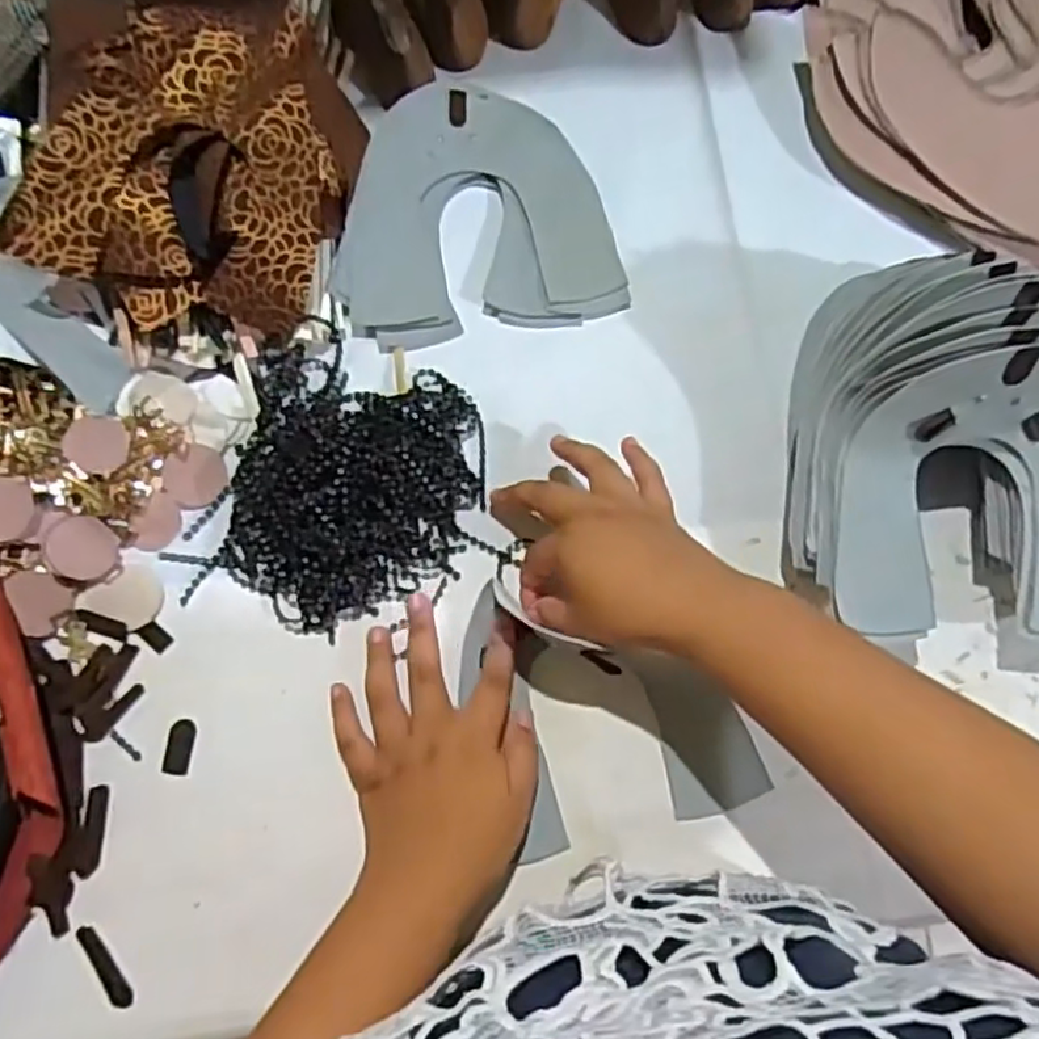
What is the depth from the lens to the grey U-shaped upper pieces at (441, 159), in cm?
54.2
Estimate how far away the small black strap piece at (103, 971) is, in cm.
41.8
